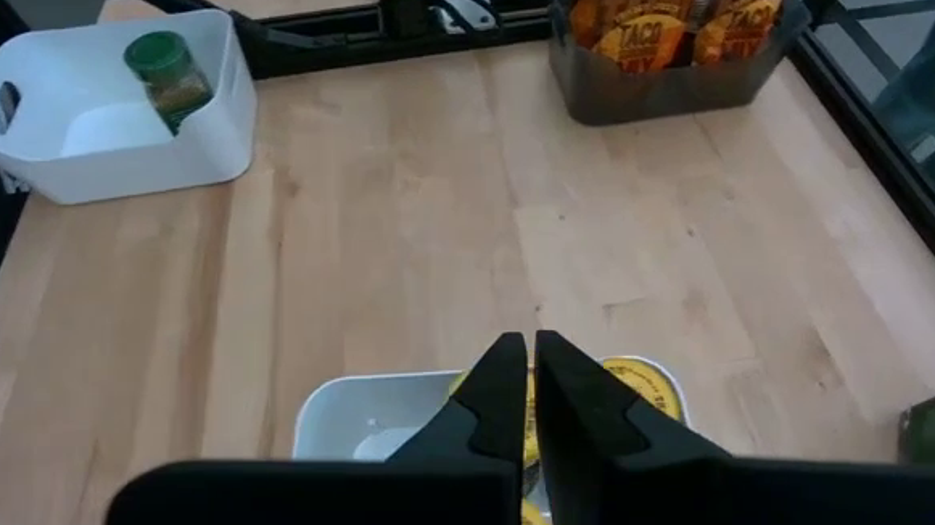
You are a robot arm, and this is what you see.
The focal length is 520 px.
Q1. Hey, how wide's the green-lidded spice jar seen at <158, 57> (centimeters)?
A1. 4.0 cm

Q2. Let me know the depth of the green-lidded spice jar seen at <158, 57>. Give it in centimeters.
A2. 37.8 cm

